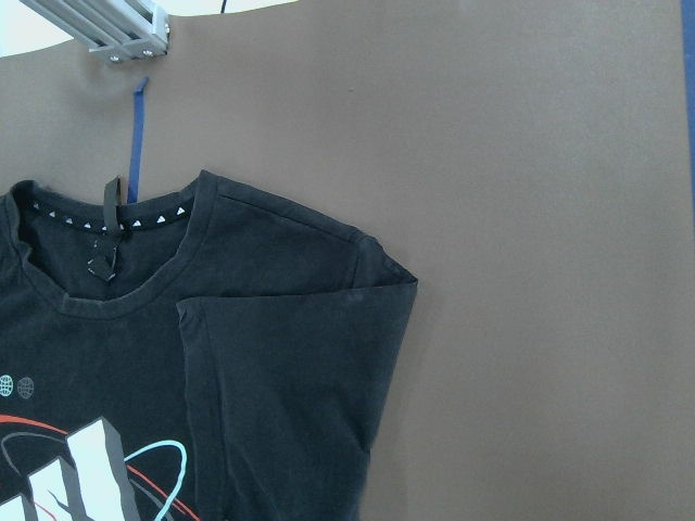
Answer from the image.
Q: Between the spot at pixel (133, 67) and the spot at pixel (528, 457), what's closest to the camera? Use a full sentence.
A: Between the spot at pixel (133, 67) and the spot at pixel (528, 457), the one that comes first in depth is the spot at pixel (528, 457).
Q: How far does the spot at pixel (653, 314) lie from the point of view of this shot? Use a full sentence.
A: From the lens, the spot at pixel (653, 314) is about 29.1 cm away.
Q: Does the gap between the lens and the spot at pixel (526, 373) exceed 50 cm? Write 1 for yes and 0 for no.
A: 0
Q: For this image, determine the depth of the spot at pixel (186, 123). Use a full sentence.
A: The distance from the camera to the spot at pixel (186, 123) is 40.4 cm.
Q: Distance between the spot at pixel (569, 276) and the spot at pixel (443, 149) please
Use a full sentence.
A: The spot at pixel (569, 276) and the spot at pixel (443, 149) are 11.6 cm apart.
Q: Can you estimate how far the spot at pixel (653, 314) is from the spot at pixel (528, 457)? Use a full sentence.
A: Taking depth into account, the spot at pixel (528, 457) and the spot at pixel (653, 314) are 11.1 cm apart.
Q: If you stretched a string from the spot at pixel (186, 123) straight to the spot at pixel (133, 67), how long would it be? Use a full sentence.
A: distance from the spot at pixel (186, 123) to the spot at pixel (133, 67) is roughly 7.7 cm
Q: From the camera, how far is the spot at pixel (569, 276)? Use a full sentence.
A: The spot at pixel (569, 276) appears at a camera distance of 30.7 cm.
